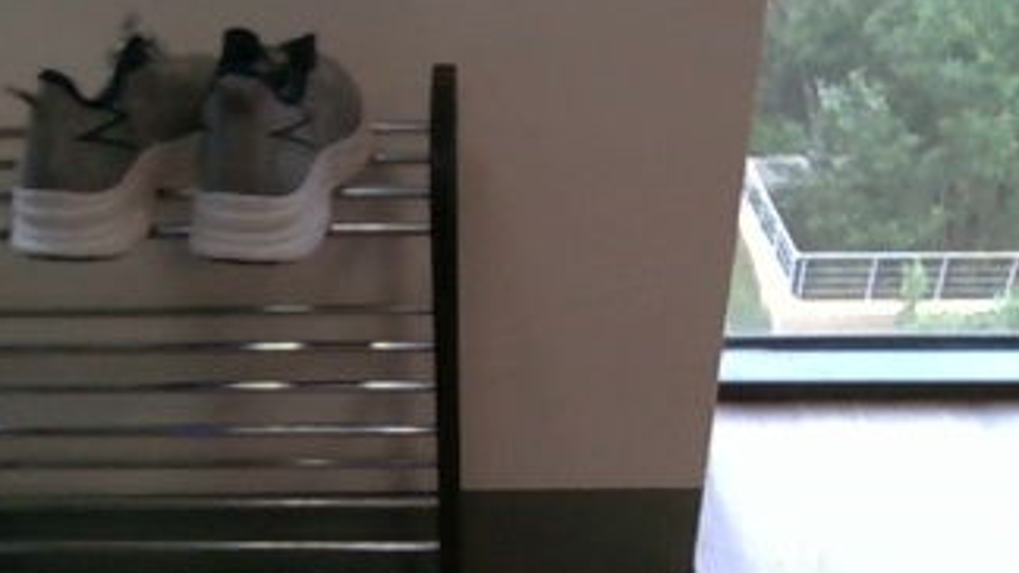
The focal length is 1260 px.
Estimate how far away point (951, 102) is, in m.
1.411
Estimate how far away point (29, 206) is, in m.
0.803
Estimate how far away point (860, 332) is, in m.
1.587
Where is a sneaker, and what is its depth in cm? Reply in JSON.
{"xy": [284, 114], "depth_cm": 76.4}
